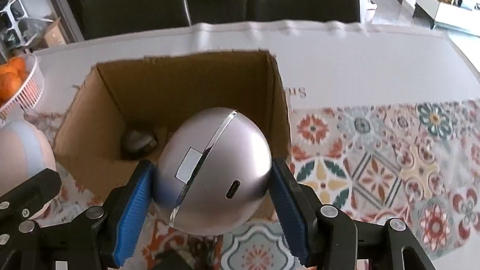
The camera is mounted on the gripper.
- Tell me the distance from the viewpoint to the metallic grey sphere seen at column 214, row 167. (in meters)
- 0.101 m
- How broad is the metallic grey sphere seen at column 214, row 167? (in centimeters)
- 5.1 cm
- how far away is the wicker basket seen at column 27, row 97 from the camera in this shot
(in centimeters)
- 47.7 cm
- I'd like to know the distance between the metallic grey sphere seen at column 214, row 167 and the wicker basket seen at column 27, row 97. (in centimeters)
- 58.2 cm
